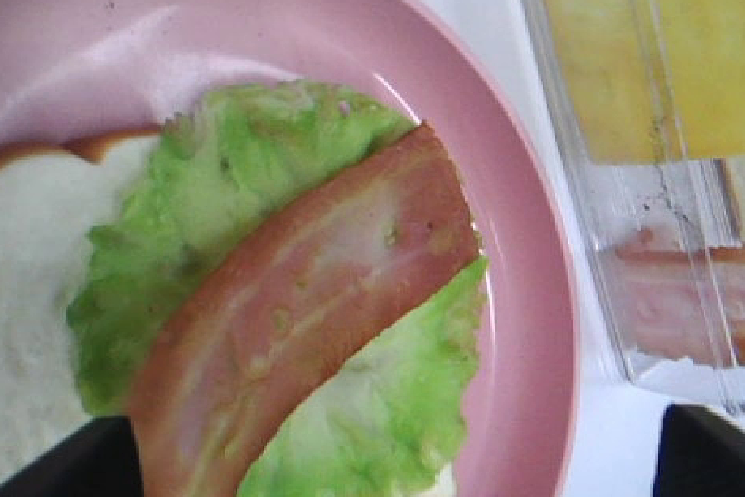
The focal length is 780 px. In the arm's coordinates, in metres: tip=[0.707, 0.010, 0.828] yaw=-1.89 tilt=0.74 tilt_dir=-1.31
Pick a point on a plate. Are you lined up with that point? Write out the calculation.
Plate: pixel (92, 29)
Where the gripper would land if lowered vertically: (233, 413)
Gap right in the picture: about -0.019 m
Gap up in the picture: about 0.084 m
Picture right, in the arm's axes = (cos(yaw), sin(yaw)) = (cos(-1.89), sin(-1.89)) = (-0.314, -0.949)
Picture up, in the arm's axes = (-sin(yaw), cos(yaw)) = (0.949, -0.314)
Move = gap right * picture right + gap up * picture up = -0.019 * (-0.314, -0.949) + 0.084 * (0.949, -0.314) = (0.086, -0.008) m
Goal = tip + move = (0.707, 0.010) + (0.086, -0.008) = (0.793, 0.002) m
Distance to move = sqrt(0.086^2 + (-0.008)^2) = 0.086 m
Lined up (within 0.02 m)? 0.086 >= 0.02, so no
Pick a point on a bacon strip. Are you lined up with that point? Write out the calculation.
Bacon strip: pixel (363, 247)
Where the gripper would land if lowered vertically: (233, 413)
Gap right in the picture: about 0.039 m
Gap up in the picture: about 0.036 m
Picture right, in the arm's axes = (cos(yaw), sin(yaw)) = (cos(-1.89), sin(-1.89)) = (-0.314, -0.949)
Picture up, in the arm's axes = (-sin(yaw), cos(yaw)) = (0.949, -0.314)
Move = gap right * picture right + gap up * picture up = 0.039 * (-0.314, -0.949) + 0.036 * (0.949, -0.314) = (0.022, -0.048) m
Goal = tip + move = (0.707, 0.010) + (0.022, -0.048) = (0.729, -0.038) m
Distance to move = sqrt(0.022^2 + (-0.048)^2) = 0.053 m
Lined up (within 0.02 m)? 0.053 >= 0.02, so no
